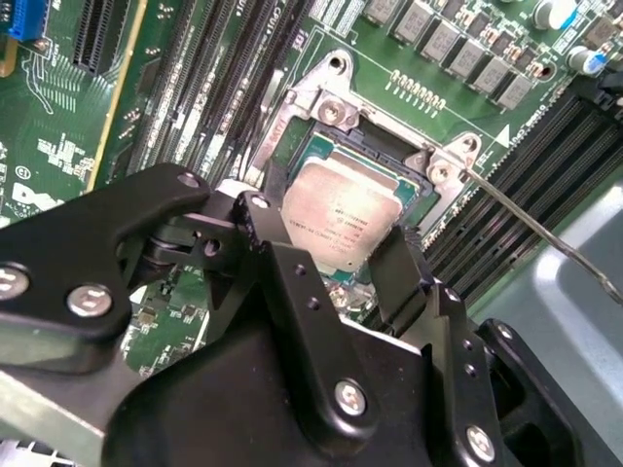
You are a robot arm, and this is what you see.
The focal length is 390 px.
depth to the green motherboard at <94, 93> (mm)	126
